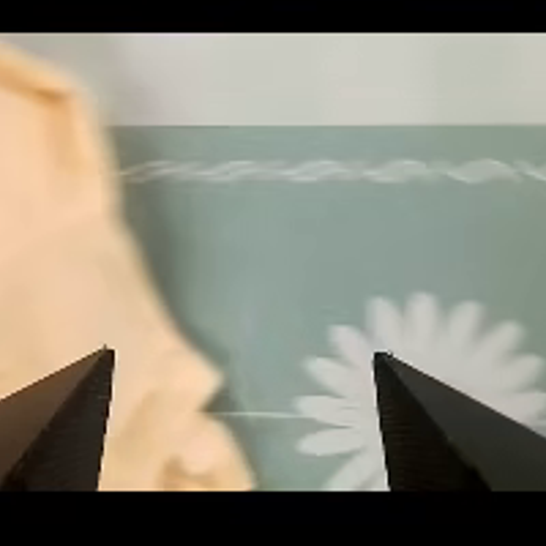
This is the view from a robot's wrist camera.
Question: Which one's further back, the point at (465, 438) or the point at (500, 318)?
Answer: The point at (500, 318) is deeper.

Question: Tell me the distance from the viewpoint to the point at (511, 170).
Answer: It's roughly 28.3 cm from the lens.

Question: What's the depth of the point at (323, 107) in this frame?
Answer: About 27.2 cm from the camera.

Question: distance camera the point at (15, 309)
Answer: Depth: 28.8 cm.

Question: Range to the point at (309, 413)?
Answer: It's 31.2 cm away.

